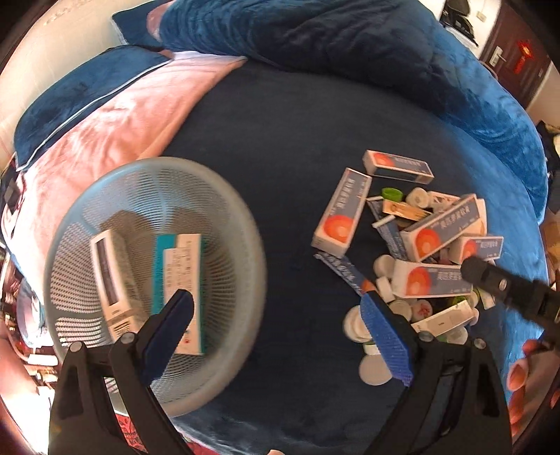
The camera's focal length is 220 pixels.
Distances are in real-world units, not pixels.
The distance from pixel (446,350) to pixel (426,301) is 21.3 cm.
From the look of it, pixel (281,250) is 24.7 cm from the camera.
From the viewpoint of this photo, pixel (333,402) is 16.7 cm away.
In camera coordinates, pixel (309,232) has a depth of 25.9 cm.
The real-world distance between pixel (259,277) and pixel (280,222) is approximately 11.5 cm.
